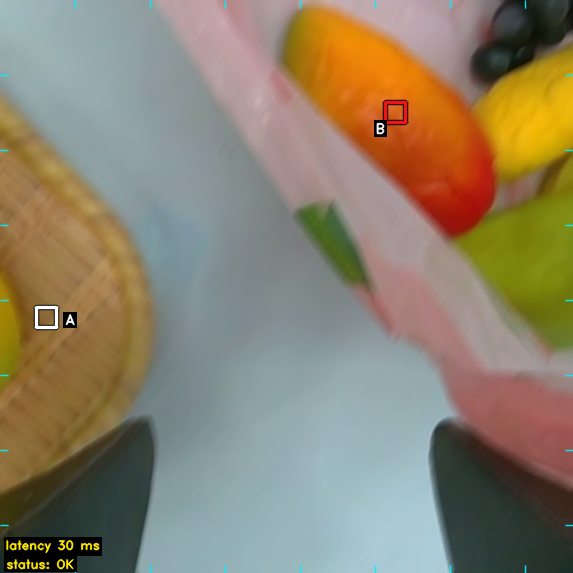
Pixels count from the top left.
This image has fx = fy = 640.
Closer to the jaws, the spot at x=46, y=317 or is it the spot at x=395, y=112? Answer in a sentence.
The answer is the spot at x=46, y=317.
